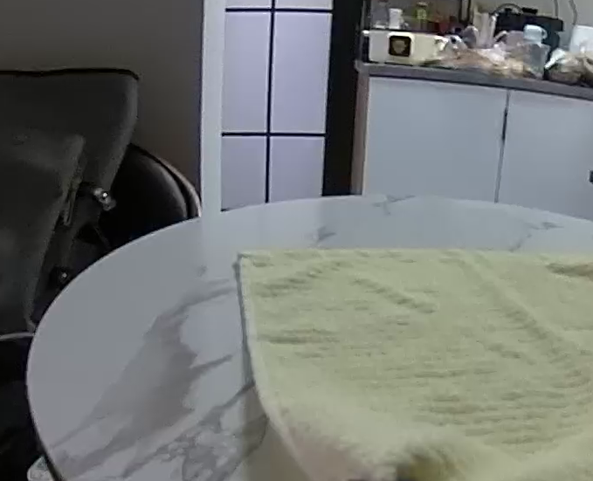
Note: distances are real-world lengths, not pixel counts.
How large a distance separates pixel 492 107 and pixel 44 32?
1.62m

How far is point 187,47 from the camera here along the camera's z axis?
37.04 inches

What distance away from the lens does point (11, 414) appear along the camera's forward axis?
62.8cm

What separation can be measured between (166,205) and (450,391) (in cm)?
65.3

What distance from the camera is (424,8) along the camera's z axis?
2.44 metres

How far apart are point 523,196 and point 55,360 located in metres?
2.16

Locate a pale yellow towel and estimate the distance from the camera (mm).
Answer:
[522,358], 305 mm

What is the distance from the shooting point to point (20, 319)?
0.69 metres

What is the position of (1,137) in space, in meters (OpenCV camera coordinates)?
(-0.387, -0.145, 0.780)

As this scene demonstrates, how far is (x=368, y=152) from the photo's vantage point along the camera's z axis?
221.0 centimetres

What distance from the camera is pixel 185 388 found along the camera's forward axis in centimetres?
29.3

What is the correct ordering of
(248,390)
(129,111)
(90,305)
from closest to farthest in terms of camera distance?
(248,390), (90,305), (129,111)

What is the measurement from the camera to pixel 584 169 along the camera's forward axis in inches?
86.46

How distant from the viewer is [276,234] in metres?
0.53

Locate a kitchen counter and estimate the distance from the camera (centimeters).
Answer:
(494, 80), 209.8 centimeters

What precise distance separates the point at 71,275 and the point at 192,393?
1.647ft

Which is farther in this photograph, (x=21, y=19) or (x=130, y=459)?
(x=21, y=19)

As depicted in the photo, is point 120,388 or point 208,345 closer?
point 120,388

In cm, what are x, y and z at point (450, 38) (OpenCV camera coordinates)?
(52.9, -73.8, 220.1)

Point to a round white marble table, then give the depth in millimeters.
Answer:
(155, 358), 321 millimeters
